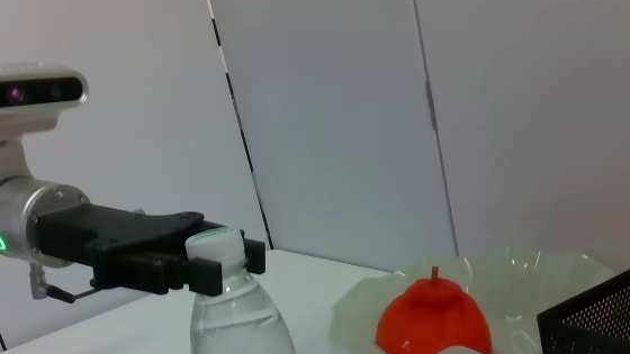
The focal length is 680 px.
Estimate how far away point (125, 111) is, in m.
0.920
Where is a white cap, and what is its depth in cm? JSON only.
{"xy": [221, 245], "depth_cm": 36.6}
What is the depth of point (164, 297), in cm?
93.8
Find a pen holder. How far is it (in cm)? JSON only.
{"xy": [586, 329], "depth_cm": 32.3}
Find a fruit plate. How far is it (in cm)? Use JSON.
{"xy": [513, 282], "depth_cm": 59.7}
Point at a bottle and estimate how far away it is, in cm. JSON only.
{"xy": [243, 350], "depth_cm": 37.4}
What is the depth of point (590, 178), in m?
0.534
